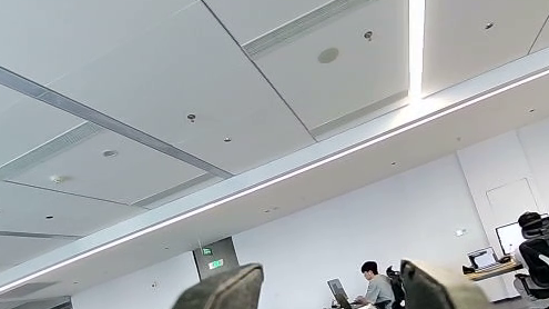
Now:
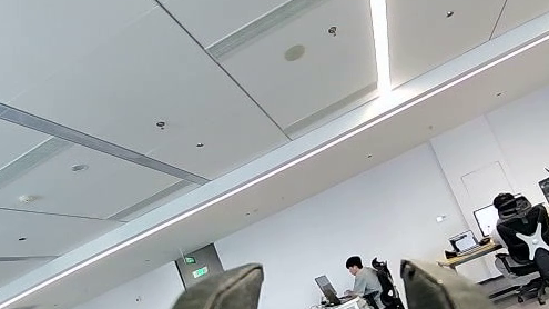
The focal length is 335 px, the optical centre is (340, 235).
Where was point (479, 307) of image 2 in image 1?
on the gripper
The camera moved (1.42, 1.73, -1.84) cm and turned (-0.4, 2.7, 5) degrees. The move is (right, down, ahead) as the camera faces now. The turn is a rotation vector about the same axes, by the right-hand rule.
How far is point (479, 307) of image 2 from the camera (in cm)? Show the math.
Match in image 1: it moves with the camera, so can't triangulate
Depth by eye: about 7.0 cm
